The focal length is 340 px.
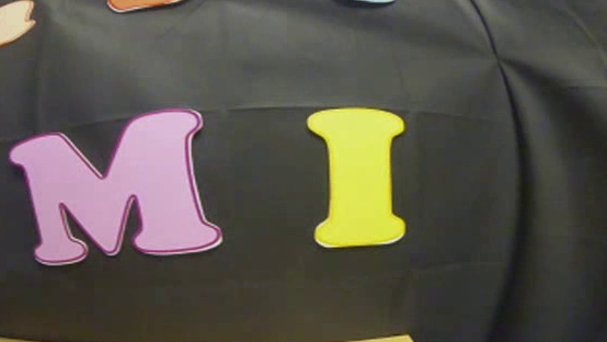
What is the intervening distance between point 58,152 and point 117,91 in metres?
0.165

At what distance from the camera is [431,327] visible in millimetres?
633

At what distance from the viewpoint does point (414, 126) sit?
585 mm

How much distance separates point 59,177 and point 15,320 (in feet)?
1.409

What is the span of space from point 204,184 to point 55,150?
29.7 cm

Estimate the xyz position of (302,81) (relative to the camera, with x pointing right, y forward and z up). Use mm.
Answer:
(5, 549, 179)

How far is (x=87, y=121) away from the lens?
0.488 m

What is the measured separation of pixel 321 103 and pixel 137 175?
33.6 centimetres

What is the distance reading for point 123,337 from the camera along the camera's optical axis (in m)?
0.524

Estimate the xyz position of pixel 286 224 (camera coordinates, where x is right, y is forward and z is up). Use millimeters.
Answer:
(-29, 561, -103)

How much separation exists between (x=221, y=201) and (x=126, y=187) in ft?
0.552

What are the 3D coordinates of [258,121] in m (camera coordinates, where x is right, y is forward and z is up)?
(-0.070, 0.541, 0.096)

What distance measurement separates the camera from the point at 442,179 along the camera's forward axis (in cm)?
60.3

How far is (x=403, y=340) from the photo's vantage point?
0.617 metres

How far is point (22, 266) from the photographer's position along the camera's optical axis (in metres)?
0.470

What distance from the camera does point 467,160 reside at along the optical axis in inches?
24.02

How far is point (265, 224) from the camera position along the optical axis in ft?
1.821

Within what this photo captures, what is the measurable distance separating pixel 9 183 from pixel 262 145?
0.510 m
